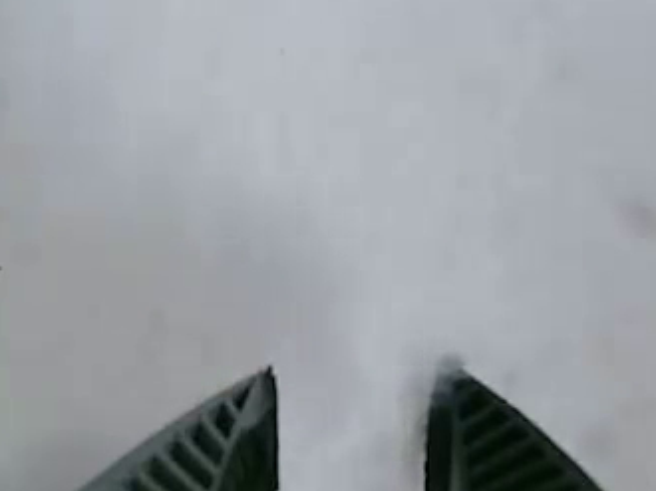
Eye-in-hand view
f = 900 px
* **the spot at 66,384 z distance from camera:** 6.4 inches.
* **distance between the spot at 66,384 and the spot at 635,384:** 4.0 inches.
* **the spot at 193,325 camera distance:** 6.5 inches.
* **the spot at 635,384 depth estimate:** 6.4 inches.
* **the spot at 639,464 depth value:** 6.3 inches.
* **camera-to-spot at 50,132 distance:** 6.8 inches.
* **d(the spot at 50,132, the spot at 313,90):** 2.0 inches.
